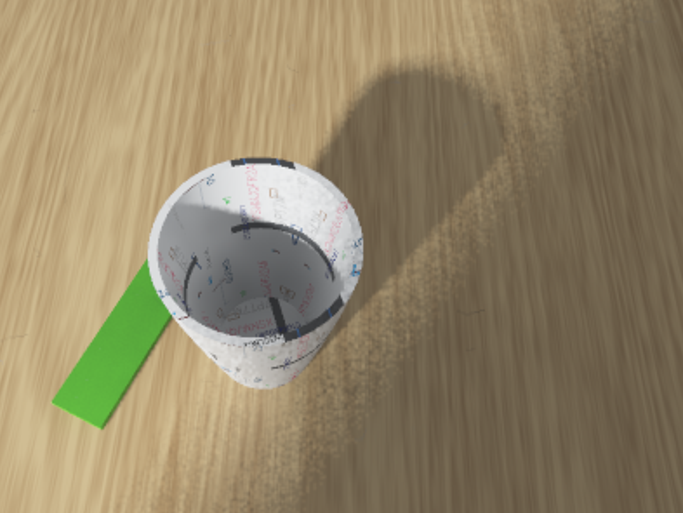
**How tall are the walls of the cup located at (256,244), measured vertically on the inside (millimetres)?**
78

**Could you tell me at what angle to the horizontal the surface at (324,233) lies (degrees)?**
81

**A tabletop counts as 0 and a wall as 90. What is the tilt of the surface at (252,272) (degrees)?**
80

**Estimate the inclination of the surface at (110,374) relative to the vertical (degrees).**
90

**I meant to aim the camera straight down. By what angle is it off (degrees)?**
28

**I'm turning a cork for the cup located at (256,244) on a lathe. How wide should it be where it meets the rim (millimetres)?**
62

